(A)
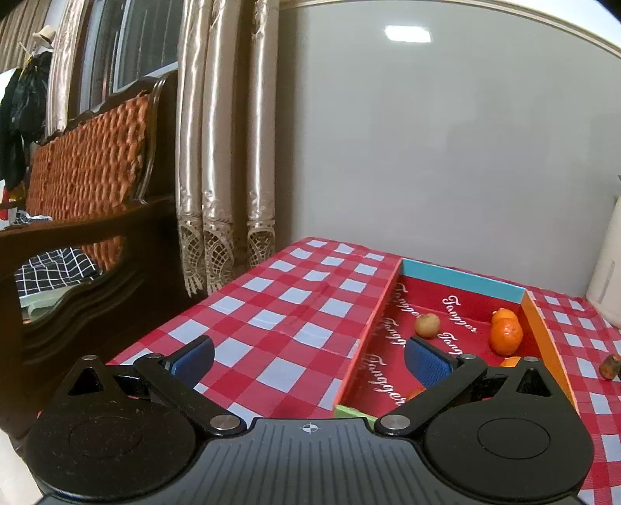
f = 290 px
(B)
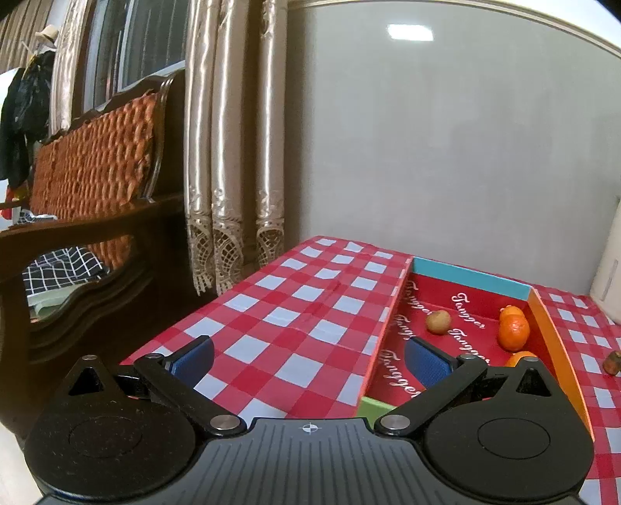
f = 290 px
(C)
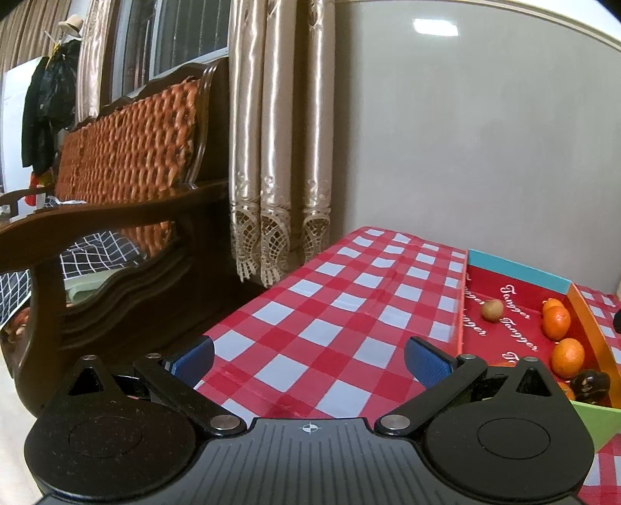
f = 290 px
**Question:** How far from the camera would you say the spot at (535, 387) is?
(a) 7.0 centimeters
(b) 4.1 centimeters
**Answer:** a

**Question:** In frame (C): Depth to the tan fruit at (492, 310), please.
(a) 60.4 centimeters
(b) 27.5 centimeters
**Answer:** b

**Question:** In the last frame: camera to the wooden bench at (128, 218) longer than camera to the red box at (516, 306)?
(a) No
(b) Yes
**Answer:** b

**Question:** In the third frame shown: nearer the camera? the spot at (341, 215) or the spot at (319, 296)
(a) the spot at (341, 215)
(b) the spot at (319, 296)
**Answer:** b

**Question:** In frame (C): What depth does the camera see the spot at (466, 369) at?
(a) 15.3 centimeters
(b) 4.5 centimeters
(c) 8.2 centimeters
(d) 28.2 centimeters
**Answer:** c

